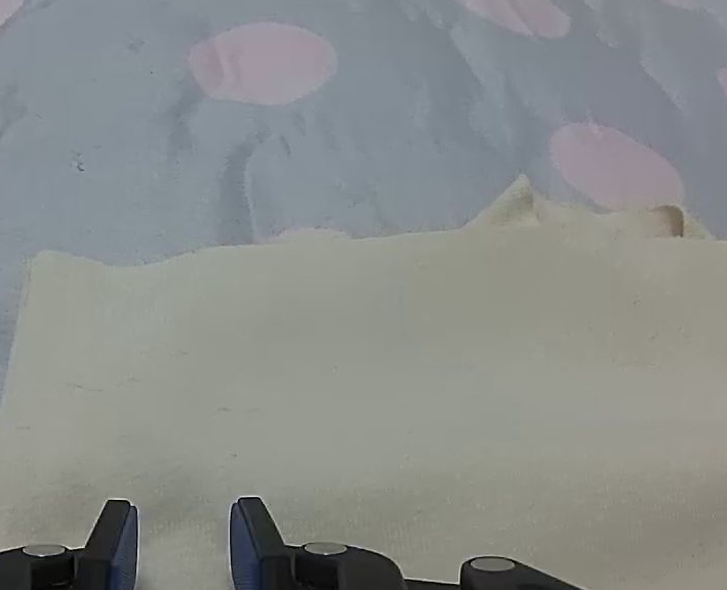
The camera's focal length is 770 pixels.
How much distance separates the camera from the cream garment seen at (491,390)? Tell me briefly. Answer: Around 20.8 cm.
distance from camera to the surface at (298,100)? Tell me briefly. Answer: That's 33.8 cm.
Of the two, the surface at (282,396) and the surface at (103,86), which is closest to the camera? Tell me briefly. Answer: The surface at (282,396) is in front.
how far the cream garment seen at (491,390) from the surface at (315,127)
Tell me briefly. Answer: Close to 16.5 cm.
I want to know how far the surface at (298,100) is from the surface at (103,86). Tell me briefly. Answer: Around 9.0 cm, point to point.
